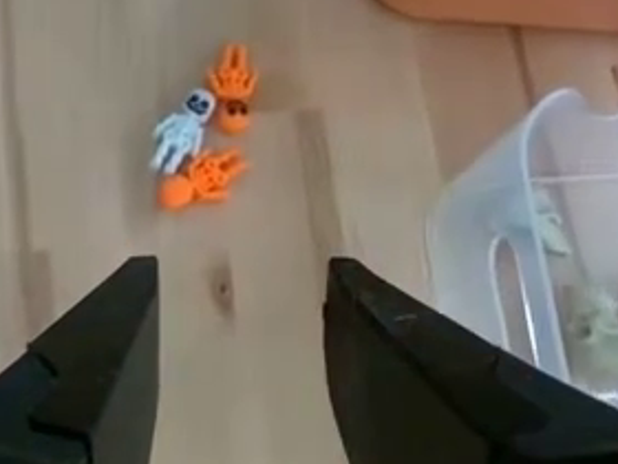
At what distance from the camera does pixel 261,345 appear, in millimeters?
About 262 millimeters
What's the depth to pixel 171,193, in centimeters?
About 25.4 centimeters
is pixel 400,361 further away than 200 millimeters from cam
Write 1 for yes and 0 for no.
0
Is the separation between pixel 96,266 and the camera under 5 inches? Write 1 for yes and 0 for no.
0
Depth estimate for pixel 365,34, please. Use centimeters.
About 29.9 centimeters
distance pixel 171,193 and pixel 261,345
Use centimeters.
About 6.3 centimeters
